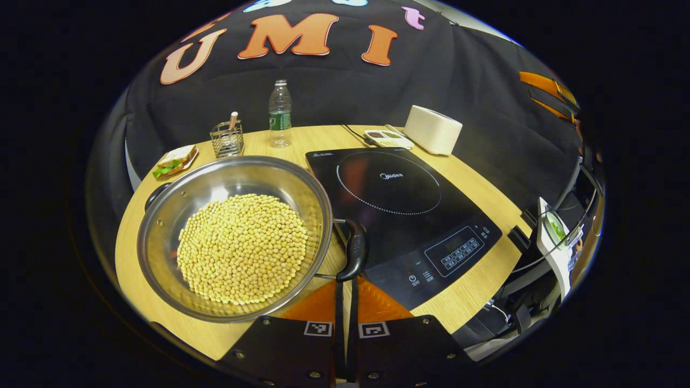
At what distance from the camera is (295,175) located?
0.748ft

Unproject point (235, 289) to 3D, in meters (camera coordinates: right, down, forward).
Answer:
(-0.121, 0.117, 0.137)

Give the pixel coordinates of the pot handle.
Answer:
(354,250)

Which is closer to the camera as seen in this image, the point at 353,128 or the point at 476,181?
the point at 476,181

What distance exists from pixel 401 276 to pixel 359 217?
0.10 m

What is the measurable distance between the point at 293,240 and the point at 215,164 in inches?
7.46

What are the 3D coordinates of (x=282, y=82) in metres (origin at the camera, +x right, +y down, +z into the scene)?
(-0.163, -0.340, 0.337)

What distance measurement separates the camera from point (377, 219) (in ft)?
0.70

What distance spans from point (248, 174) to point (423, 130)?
544 mm

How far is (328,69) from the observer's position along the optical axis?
50.9cm

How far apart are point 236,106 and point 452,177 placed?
81.4cm

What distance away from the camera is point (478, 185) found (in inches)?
16.19

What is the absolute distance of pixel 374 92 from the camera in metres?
0.63

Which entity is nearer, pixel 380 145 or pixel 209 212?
pixel 209 212

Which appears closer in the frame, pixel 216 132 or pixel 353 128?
pixel 216 132

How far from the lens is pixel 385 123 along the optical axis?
0.78 meters

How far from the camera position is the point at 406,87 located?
58.0 cm

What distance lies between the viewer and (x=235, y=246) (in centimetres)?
18.0
